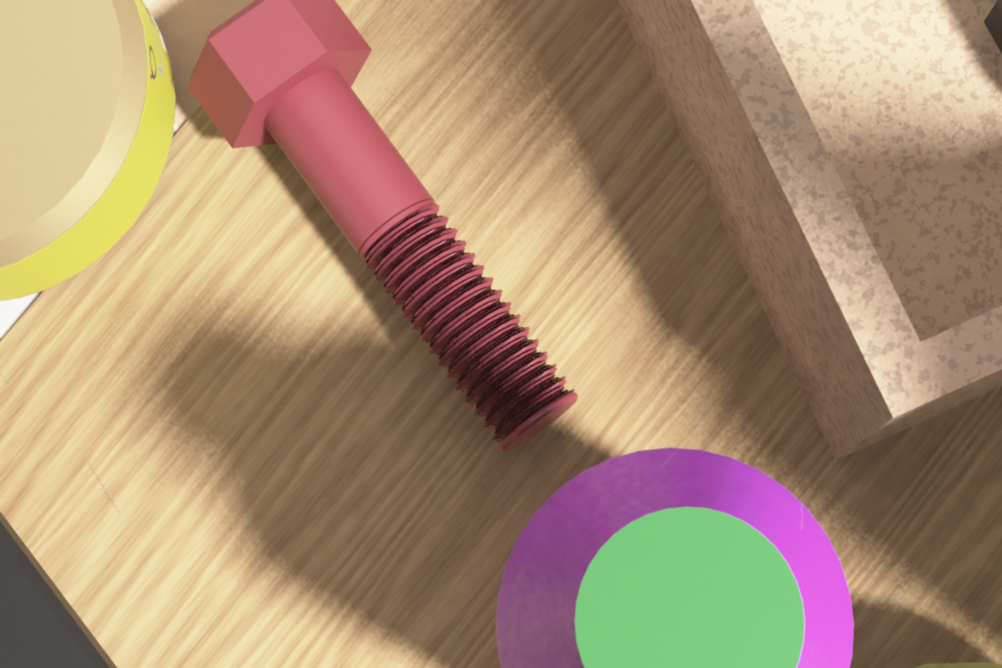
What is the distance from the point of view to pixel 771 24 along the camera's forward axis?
0.407m

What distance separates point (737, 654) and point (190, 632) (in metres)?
0.178

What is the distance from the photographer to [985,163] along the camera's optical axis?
0.400 m

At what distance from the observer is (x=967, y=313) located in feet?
1.295

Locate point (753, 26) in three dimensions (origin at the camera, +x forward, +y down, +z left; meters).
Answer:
(0.332, -0.054, -0.045)

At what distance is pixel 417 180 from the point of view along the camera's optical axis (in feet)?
1.274

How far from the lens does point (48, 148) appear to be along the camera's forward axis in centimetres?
37.6

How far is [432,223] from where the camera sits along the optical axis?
1.262 ft

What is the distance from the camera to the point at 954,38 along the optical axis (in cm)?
40.5

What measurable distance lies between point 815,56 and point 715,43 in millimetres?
79

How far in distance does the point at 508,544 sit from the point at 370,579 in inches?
1.17

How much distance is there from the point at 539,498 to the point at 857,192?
0.308ft

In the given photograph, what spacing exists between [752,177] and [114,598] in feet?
0.526

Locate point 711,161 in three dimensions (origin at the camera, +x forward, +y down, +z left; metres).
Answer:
(0.384, -0.035, -0.043)

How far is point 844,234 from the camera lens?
1.068 ft

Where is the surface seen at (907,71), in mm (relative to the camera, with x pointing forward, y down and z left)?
(404, -56, -87)

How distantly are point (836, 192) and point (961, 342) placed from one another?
3.3cm

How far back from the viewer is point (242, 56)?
0.382 meters
